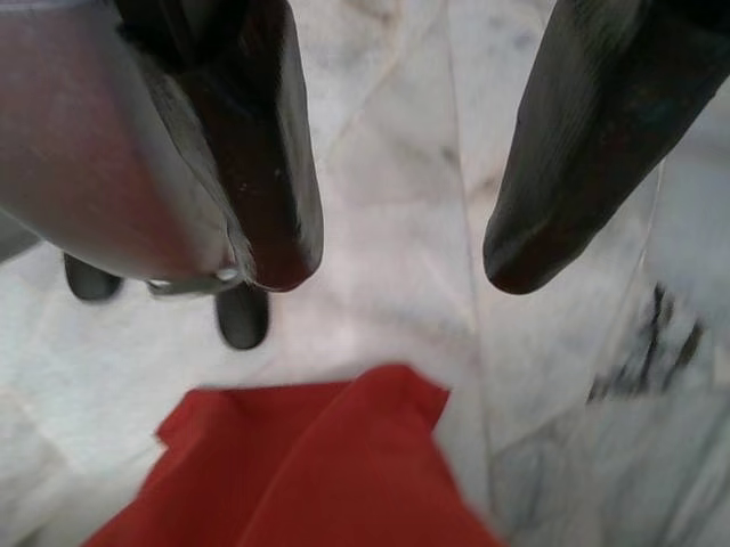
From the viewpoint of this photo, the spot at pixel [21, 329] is 57.3 cm away.
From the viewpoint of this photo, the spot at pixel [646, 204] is 66.2 cm away.
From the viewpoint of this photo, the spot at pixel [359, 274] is 62.1 cm away.
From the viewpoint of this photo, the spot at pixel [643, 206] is 66.1 cm away.
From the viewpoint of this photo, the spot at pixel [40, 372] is 57.2 cm away.
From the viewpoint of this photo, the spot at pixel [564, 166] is 6.5 cm away.
